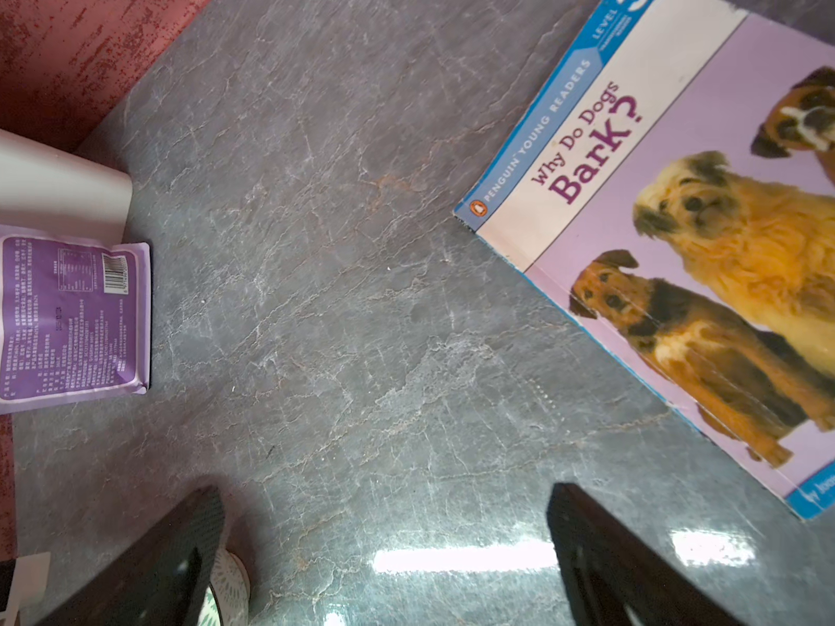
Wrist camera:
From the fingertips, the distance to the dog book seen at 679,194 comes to 209 mm.
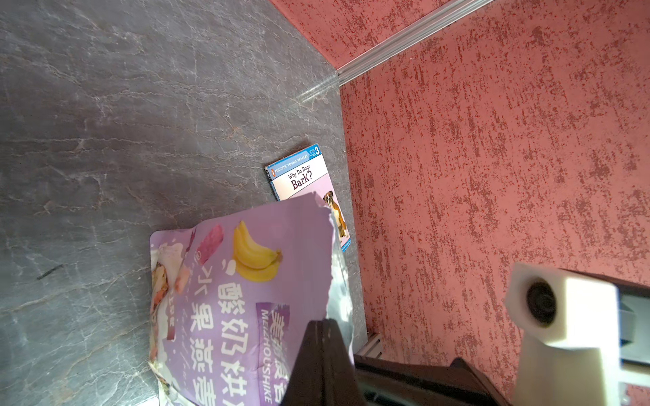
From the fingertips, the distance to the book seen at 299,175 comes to 358 mm.
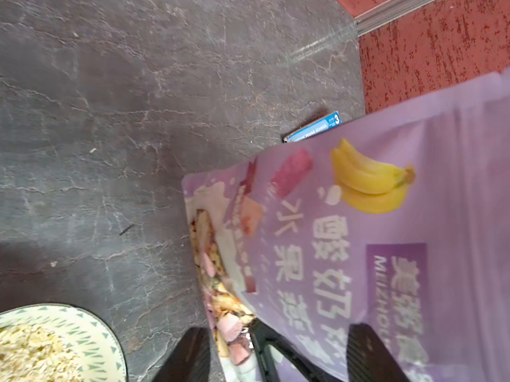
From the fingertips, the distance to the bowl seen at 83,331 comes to 180 mm.
